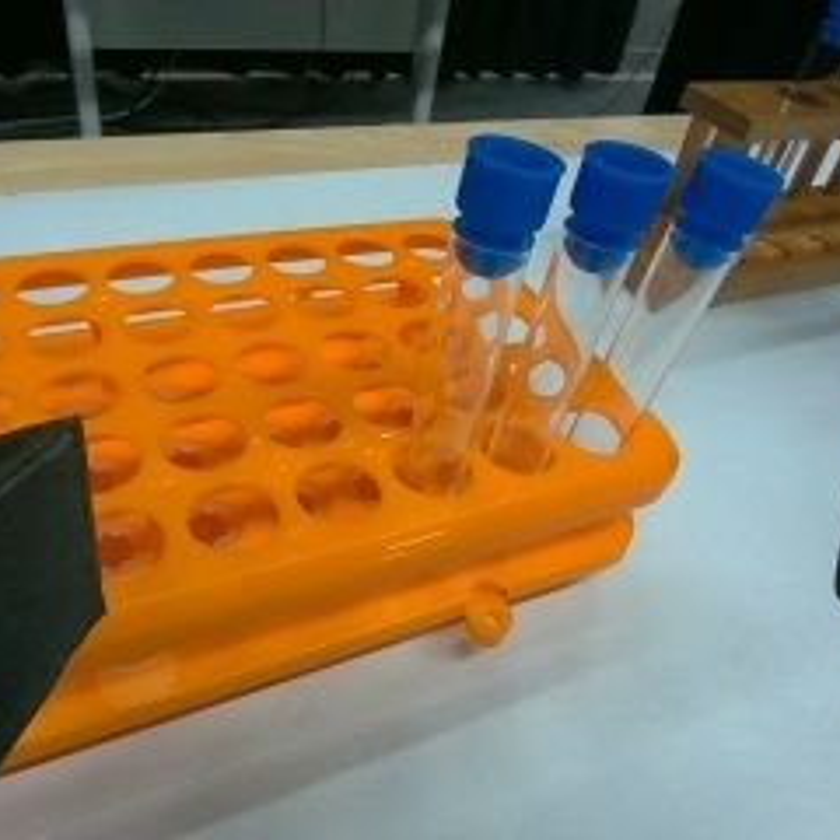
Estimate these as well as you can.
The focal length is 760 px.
Imagine sliding the blue cap near (x=624, y=176) to where the orange rack near (x=229, y=348) is: how far left/right, up/down and forward/back does it go, by the camera's axes? (in mm)
=> 80 left, 23 down, 63 forward
For grasp planning: is the width of the blue cap near (x=624, y=176) less than 30 millimeters?
=> yes
